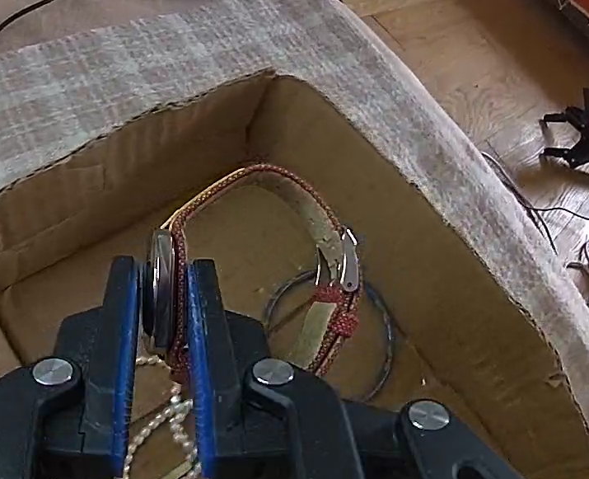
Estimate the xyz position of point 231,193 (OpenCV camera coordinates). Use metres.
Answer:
(-0.032, -0.023, 0.252)

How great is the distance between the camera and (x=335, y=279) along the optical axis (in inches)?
5.26

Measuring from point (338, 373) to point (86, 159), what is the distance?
0.147 metres

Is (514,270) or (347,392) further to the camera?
(514,270)

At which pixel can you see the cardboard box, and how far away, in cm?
[431,284], 23.3 cm

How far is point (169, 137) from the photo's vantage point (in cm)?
20.6

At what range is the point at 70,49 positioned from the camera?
10.38 inches

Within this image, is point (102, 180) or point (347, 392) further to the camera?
point (347, 392)

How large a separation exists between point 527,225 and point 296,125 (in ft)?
0.694

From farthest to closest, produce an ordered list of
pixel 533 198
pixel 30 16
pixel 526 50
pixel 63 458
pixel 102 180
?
pixel 526 50
pixel 533 198
pixel 30 16
pixel 102 180
pixel 63 458

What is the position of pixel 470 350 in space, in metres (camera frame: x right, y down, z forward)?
(0.088, 0.056, 0.234)

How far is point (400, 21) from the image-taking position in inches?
38.73

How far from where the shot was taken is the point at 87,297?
0.675 feet

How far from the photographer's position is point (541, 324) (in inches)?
11.54

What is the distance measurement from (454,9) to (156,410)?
1170 millimetres

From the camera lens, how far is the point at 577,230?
0.881m

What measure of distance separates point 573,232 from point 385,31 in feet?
1.778

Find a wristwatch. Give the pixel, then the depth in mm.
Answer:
[161, 293], 110 mm

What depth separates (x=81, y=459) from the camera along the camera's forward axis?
6.5 centimetres
